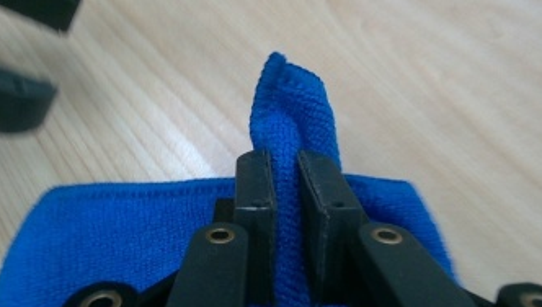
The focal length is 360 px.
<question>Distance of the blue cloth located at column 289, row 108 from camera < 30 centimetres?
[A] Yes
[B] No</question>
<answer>[A] Yes</answer>
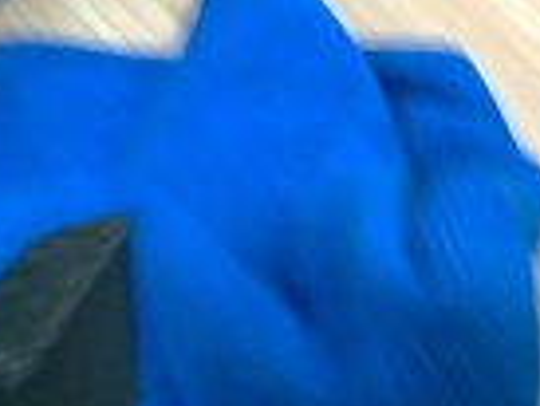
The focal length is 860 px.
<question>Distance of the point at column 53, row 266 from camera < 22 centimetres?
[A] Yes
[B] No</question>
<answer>[A] Yes</answer>
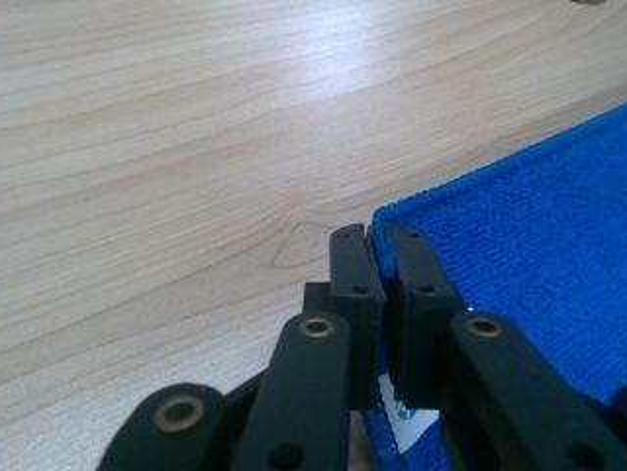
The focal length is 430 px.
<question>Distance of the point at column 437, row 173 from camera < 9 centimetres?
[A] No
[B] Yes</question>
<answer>[A] No</answer>
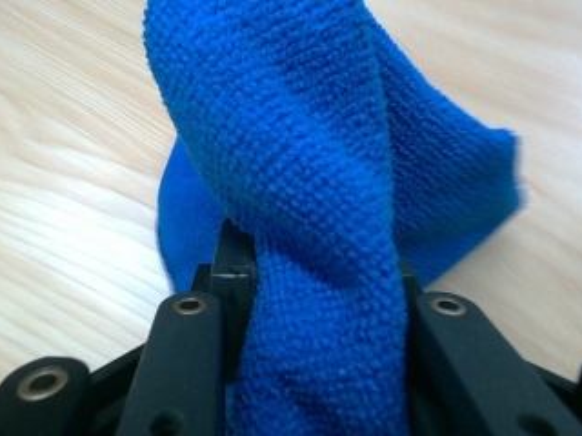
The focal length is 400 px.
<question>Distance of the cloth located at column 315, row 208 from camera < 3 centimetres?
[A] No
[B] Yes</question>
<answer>[A] No</answer>
